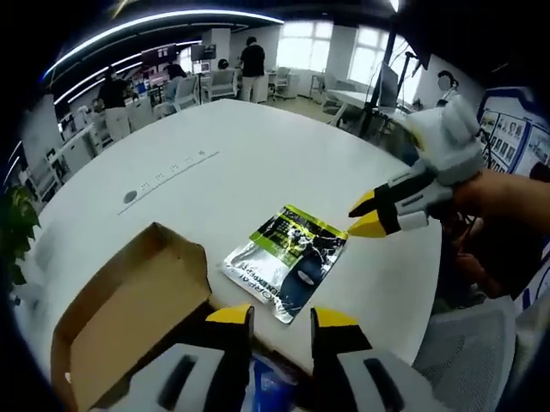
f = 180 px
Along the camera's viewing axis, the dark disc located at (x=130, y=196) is 296 mm out.
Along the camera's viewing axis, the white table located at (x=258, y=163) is 393 mm out.
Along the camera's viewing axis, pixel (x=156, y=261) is 192 mm out.
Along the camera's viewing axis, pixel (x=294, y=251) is 253 mm out.
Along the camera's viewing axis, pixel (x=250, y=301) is 205 mm out.
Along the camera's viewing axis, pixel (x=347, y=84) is 2878 mm out.
